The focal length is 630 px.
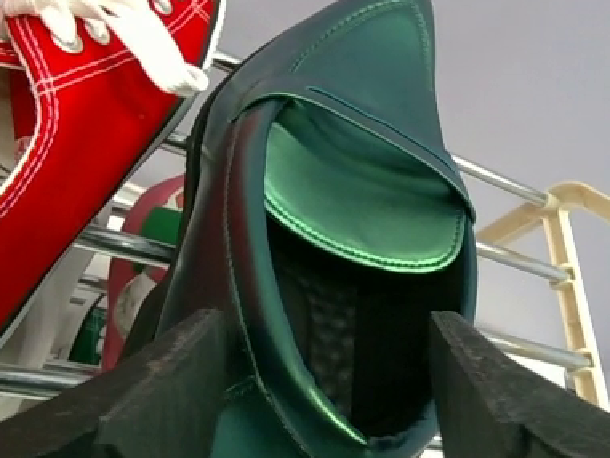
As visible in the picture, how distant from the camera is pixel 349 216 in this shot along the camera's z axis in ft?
0.728

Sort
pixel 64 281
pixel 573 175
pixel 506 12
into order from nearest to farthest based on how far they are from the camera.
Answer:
1. pixel 64 281
2. pixel 506 12
3. pixel 573 175

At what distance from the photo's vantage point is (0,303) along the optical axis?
0.167 meters

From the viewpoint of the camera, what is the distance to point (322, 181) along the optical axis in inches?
8.88

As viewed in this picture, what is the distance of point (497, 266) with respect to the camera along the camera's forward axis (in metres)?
0.707

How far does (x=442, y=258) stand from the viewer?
8.89 inches

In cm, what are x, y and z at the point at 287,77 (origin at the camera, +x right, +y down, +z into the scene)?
(-0.6, -5.6, 23.7)

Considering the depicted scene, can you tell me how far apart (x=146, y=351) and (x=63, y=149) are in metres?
0.084

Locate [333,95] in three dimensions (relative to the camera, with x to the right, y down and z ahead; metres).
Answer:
(0.012, -0.052, 0.246)

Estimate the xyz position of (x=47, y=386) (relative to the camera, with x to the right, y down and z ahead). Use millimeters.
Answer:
(-84, 52, 209)

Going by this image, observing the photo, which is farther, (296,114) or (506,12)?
(506,12)

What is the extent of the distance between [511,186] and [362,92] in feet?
0.623

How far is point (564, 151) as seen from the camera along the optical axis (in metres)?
0.540

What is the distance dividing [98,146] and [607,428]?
0.163 metres

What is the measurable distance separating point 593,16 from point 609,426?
430mm

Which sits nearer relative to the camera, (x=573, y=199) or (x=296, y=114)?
(x=296, y=114)

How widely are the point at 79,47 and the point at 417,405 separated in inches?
5.59

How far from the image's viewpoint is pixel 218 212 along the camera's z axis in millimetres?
182

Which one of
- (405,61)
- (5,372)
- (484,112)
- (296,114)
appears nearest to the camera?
(5,372)

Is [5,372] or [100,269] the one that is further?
[100,269]

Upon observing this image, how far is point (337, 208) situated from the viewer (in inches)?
8.71

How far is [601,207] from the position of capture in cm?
37.6

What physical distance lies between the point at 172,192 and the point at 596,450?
37.7 centimetres
